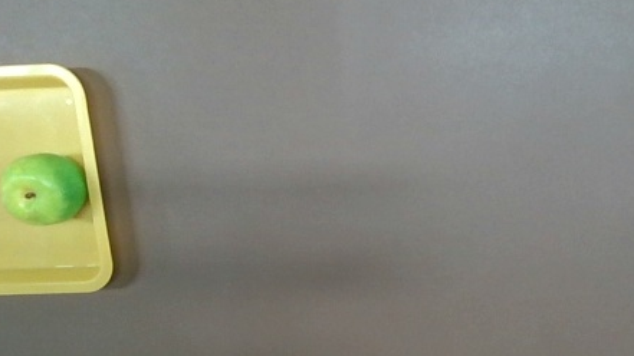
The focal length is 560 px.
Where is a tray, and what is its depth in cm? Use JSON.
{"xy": [23, 272], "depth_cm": 68.8}
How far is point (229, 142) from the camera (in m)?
0.642
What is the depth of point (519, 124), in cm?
61.9
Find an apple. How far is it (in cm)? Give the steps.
Location: (43, 187)
Endpoints: (44, 154), (44, 224)
Apparent size = 224 - 154 = 70 px
Real size ≈ 7.8 cm
Distance = focal length · real size / apparent size = 560 · 7.8 / 70 = 62.4 cm
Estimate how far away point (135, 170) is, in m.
0.655
